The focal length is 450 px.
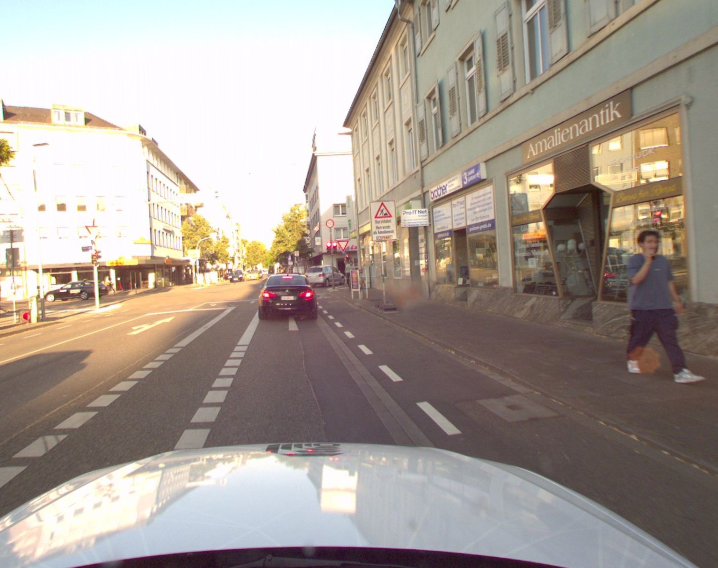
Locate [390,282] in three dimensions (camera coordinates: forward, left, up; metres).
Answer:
(23.01, -1.49, 0.08)

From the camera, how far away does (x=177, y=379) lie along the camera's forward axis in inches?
251

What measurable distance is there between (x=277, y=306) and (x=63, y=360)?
6398 mm

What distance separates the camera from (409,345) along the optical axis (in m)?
8.64

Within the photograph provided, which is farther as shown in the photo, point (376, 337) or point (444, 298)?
point (444, 298)

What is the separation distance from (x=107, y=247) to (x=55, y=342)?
37.1 metres

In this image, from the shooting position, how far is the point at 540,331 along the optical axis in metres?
9.06

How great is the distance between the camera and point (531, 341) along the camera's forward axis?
26.7 ft

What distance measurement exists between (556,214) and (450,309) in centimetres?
462

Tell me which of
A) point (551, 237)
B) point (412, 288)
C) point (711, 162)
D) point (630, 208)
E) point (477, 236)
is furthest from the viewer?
point (412, 288)

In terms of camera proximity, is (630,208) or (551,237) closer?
(630,208)

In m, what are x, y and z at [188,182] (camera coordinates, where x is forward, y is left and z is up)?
(69.29, 27.41, 16.00)

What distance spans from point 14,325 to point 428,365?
1596 centimetres

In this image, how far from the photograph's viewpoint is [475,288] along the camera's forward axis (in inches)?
522

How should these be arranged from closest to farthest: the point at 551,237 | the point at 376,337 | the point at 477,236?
the point at 376,337, the point at 551,237, the point at 477,236

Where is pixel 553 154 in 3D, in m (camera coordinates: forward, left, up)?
(9.31, -3.70, 2.49)

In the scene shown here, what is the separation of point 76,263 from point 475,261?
1546 inches

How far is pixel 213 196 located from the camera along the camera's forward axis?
2540cm

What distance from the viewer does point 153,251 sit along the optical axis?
47.6 m

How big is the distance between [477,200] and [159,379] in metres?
9.65

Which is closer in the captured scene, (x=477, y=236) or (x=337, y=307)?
(x=477, y=236)

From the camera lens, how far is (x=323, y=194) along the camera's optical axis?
58917 millimetres

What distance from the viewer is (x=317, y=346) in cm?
922
